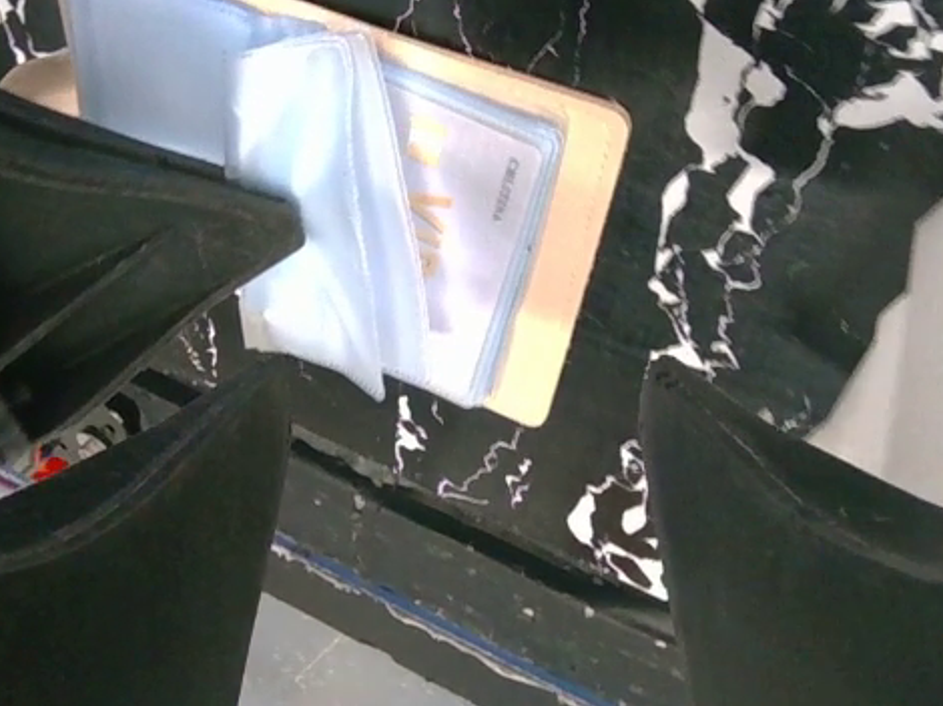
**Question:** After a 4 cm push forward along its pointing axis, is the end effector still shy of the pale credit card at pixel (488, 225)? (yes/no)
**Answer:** Yes

